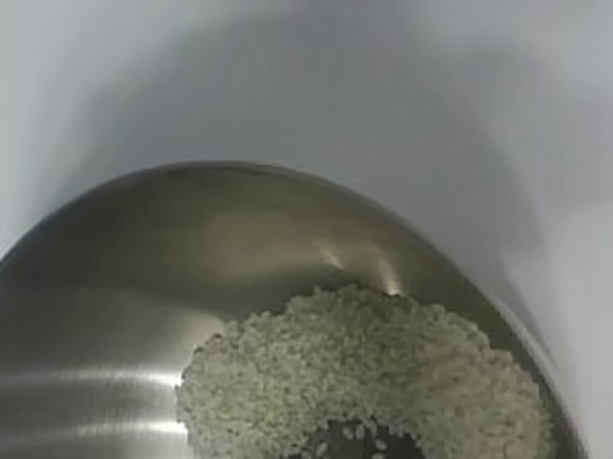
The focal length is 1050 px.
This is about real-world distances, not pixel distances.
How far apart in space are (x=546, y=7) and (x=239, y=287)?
12.0cm

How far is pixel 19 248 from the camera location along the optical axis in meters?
0.26

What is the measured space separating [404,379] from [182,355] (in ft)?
0.22

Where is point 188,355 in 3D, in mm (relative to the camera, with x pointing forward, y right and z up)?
(321, -35, -38)

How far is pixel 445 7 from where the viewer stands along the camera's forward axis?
1.032ft

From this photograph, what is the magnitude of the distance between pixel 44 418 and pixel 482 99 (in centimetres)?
15.2

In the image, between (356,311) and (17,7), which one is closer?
(356,311)

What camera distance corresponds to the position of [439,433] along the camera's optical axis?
299 mm

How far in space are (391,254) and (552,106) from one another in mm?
63

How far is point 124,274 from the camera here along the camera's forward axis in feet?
0.96

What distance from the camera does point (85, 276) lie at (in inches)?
11.23

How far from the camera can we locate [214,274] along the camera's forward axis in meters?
0.31

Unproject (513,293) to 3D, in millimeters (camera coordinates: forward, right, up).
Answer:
(299, 59, -18)

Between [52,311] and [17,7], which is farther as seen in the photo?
[17,7]

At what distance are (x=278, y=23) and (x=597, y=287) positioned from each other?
130 millimetres

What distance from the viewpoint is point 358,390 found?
31.1 cm

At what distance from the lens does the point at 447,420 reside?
0.977 ft

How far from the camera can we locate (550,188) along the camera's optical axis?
0.30m

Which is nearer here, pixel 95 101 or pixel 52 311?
pixel 52 311

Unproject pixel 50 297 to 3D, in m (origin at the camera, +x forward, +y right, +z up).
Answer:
(0.282, -0.066, -0.018)

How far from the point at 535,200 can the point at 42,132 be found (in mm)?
172
